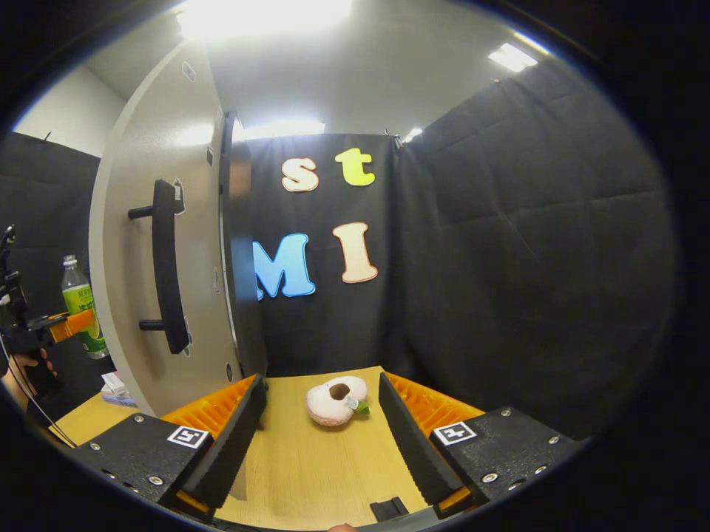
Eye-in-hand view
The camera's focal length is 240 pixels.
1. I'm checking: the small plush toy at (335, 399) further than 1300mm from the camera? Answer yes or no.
No.
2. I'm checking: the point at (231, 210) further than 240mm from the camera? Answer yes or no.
Yes.
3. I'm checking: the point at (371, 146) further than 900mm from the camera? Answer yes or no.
Yes.
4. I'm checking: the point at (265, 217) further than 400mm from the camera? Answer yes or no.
Yes.
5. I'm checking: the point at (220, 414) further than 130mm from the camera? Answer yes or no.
No.
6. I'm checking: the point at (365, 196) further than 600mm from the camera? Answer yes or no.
Yes.
